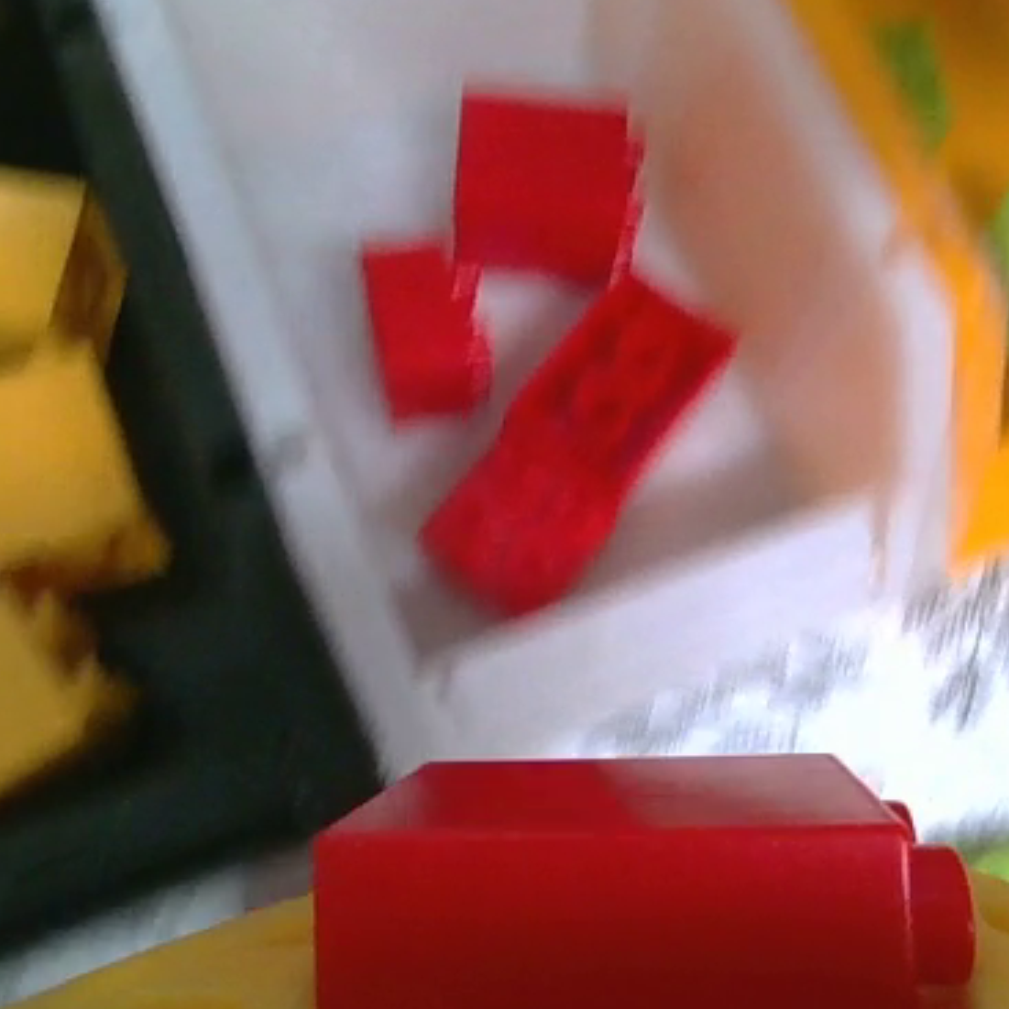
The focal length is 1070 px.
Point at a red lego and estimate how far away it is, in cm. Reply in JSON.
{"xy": [630, 974], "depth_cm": 6.7}
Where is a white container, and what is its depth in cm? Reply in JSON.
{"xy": [301, 23], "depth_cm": 23.4}
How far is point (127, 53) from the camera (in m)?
0.184
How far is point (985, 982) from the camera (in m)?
0.071
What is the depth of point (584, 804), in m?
0.078
